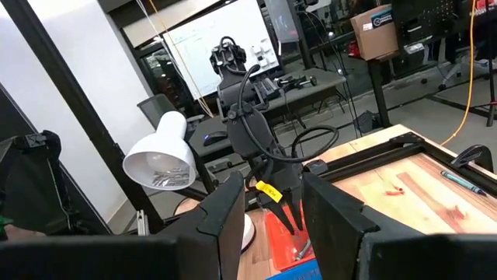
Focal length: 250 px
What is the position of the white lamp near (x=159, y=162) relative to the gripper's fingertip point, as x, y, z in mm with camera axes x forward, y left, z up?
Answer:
(368, 189, -24)
